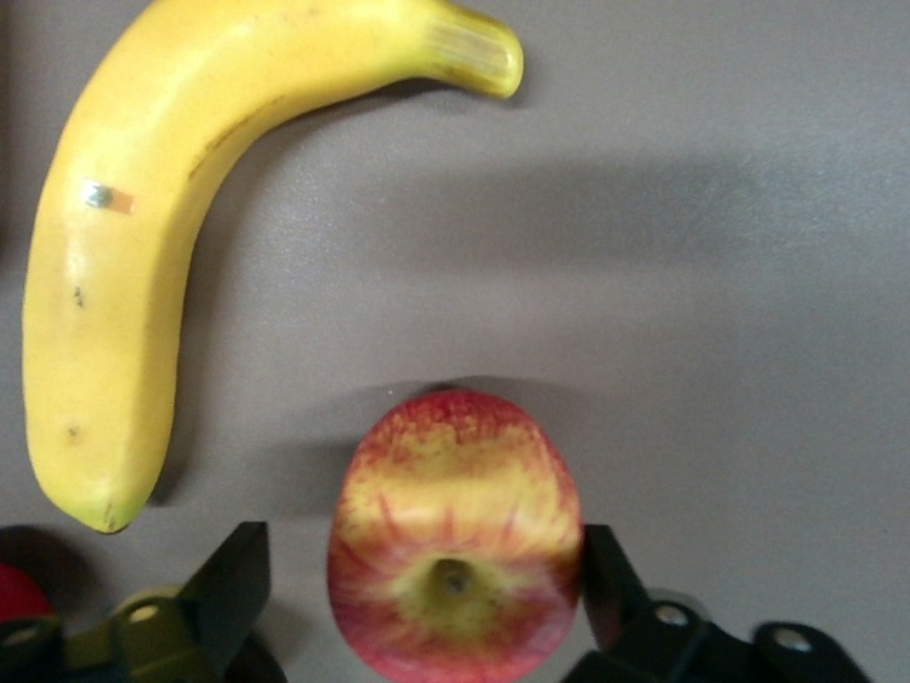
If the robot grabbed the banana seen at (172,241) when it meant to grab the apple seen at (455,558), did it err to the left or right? Left.
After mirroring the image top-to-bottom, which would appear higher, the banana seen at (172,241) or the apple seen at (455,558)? The apple.
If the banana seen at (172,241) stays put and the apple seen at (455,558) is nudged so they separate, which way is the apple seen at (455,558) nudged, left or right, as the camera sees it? Right.
